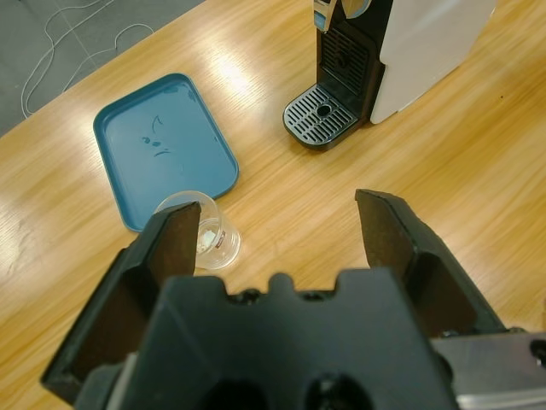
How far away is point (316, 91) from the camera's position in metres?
0.342

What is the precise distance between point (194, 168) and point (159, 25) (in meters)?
1.872

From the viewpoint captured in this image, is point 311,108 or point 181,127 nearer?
point 311,108

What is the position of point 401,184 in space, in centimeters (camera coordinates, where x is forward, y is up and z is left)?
(31.6, 4.6, -15.3)

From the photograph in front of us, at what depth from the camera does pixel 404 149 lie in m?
0.330

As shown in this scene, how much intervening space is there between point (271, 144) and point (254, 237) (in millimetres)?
135

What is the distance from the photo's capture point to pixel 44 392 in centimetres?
28.7

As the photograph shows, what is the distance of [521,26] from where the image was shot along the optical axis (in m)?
0.372

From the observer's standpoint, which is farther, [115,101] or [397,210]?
[115,101]

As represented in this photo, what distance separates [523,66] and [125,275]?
53.9 centimetres

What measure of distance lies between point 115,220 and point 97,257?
5.3 cm

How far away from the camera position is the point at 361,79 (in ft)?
0.902

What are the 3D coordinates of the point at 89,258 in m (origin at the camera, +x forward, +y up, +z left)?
(0.335, -0.049, 0.252)

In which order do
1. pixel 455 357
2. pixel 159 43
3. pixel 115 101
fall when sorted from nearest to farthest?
pixel 455 357 → pixel 115 101 → pixel 159 43

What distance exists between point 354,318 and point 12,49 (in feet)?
9.837

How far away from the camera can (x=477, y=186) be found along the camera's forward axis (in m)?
0.303

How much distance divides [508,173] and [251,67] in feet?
1.275

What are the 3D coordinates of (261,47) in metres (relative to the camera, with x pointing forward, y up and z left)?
(0.418, 0.287, 0.028)

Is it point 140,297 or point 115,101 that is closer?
point 140,297

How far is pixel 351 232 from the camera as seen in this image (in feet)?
0.999

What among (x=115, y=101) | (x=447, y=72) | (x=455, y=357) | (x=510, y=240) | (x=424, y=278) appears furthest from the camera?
(x=115, y=101)

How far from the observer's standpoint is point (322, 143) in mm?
319

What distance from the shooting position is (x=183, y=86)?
0.408 metres
